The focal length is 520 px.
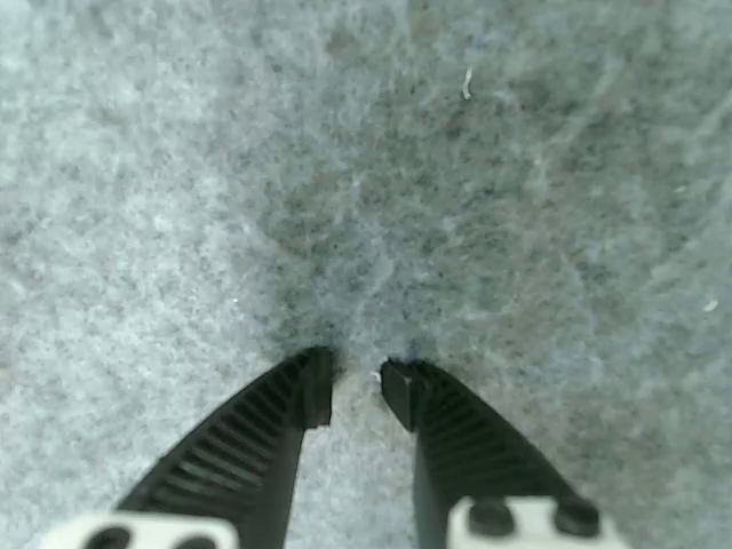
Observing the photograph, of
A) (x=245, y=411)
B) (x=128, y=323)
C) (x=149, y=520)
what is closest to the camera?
(x=149, y=520)

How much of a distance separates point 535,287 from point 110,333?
115mm

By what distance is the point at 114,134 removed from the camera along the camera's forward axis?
0.392 ft

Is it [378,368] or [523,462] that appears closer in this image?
[523,462]

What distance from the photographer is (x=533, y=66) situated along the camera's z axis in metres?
0.111

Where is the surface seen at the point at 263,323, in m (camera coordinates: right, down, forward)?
(-0.025, 0.014, 0.141)

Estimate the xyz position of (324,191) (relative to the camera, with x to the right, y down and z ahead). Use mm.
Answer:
(-8, -19, 125)

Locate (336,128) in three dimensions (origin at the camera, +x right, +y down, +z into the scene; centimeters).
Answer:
(-0.4, -3.2, 11.7)

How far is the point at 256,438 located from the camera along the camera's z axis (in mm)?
96

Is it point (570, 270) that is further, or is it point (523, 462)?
point (570, 270)

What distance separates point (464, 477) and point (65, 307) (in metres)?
0.112

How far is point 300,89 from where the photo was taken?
0.371 feet

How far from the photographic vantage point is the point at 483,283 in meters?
0.134

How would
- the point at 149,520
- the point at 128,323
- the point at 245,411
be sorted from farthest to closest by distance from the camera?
the point at 128,323 > the point at 245,411 > the point at 149,520

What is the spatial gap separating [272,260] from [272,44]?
5.1 cm

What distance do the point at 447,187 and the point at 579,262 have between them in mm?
39

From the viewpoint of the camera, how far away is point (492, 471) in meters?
0.088

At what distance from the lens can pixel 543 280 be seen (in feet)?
0.436

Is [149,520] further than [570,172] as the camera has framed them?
No

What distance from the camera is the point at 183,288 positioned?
0.137 m

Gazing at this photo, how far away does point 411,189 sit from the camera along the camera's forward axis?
0.124 metres

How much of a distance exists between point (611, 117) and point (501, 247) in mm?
37
